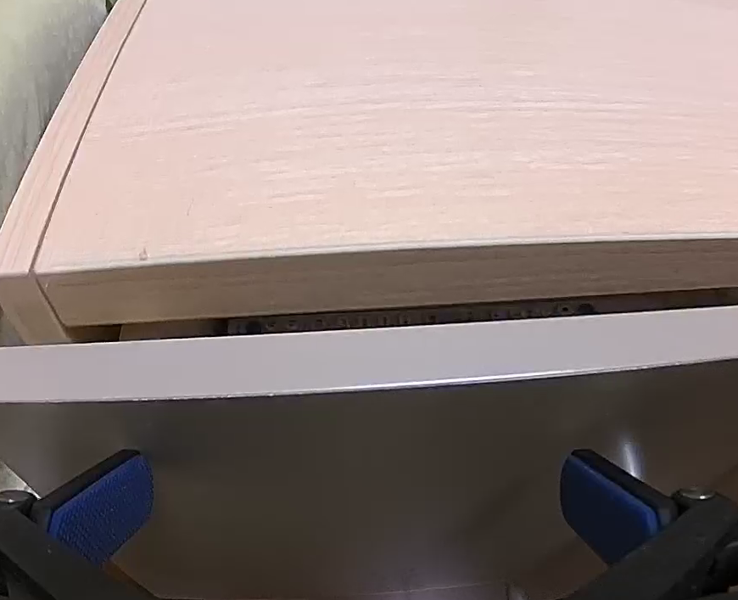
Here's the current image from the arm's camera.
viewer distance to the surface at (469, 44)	9.9 inches.
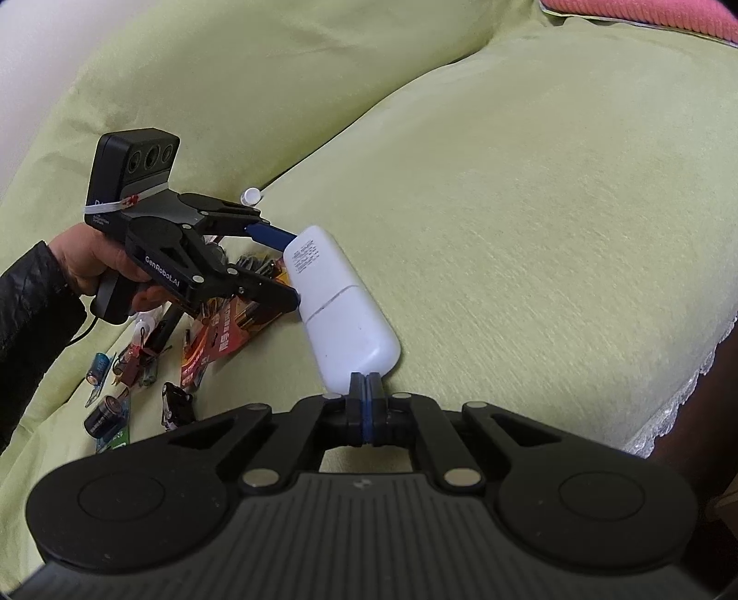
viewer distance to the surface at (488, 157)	9.7 inches.
